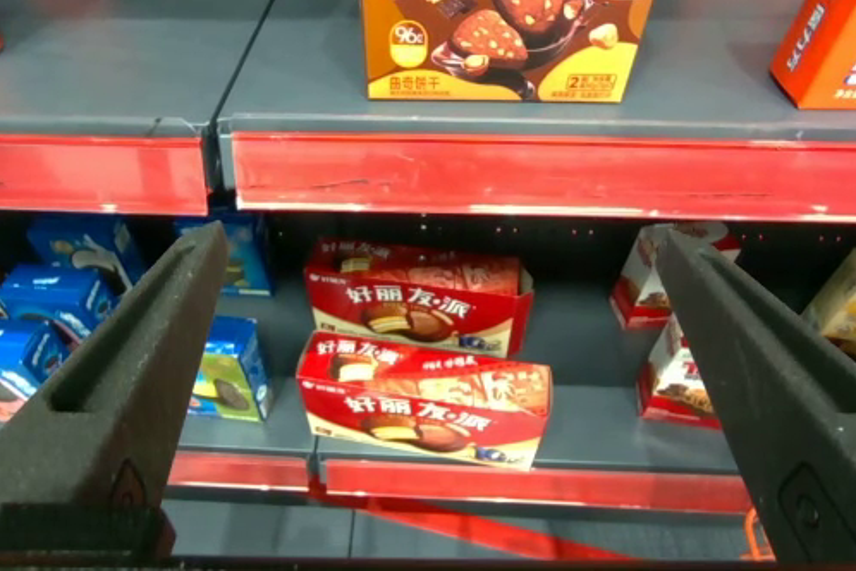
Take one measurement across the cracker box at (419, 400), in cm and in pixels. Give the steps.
Actual size: about 22.8 cm
Edge pixels: (298, 381), (547, 420)
Size in the image = sqrt((547 - 298)^2 + (420 - 381)^2) = 252 px
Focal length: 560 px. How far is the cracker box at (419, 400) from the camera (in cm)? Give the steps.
Distance = focal length * actual size / size in the image = 560 * 22.8 / 252 = 50.7 cm
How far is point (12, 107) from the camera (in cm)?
30.1
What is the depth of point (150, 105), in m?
0.298
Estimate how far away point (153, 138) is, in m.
0.283
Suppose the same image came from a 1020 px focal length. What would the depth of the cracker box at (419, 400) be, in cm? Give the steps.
Distance = focal length * actual size / size in the image = 1020 * 22.8 / 252 = 92.3 cm
